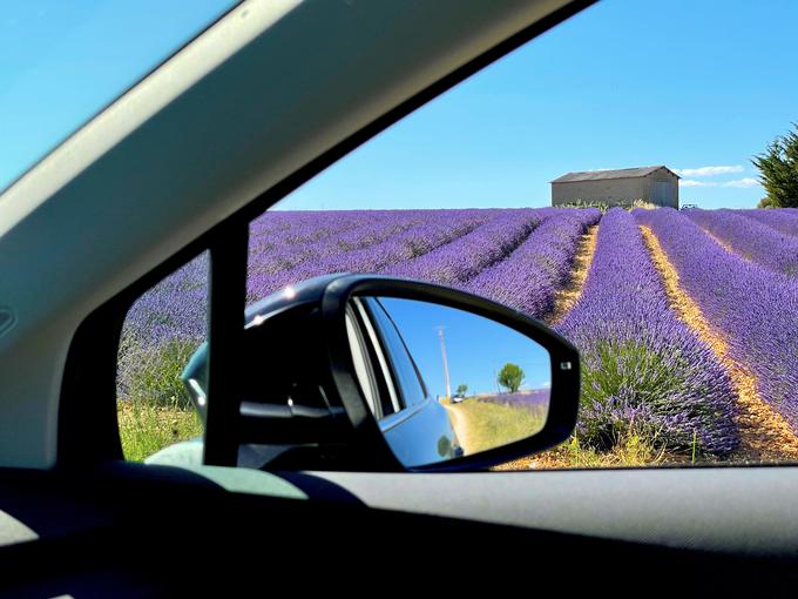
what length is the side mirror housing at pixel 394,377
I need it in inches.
10.1
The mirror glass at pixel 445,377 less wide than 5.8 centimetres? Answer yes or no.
No.
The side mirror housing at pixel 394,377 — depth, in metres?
0.736
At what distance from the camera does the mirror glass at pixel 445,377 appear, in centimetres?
72.0
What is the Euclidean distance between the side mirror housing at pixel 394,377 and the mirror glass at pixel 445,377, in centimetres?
3.6
